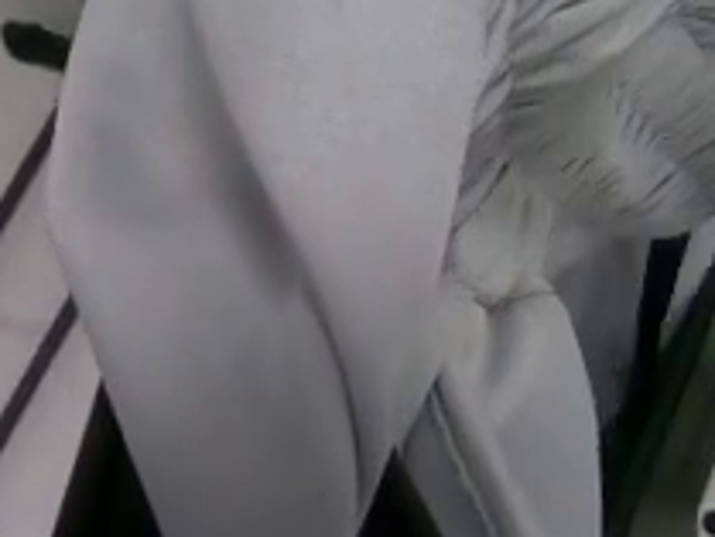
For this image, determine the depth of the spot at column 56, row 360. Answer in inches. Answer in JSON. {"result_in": 46.8}
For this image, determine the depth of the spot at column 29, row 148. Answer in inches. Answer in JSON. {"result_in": 50.4}
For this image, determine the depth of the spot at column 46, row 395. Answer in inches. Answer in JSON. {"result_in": 46.2}
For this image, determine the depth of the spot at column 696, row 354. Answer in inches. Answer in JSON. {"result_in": 14.1}
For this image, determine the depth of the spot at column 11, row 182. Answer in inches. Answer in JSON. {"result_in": 50.3}
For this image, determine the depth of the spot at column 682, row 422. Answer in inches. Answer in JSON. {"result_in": 13.7}
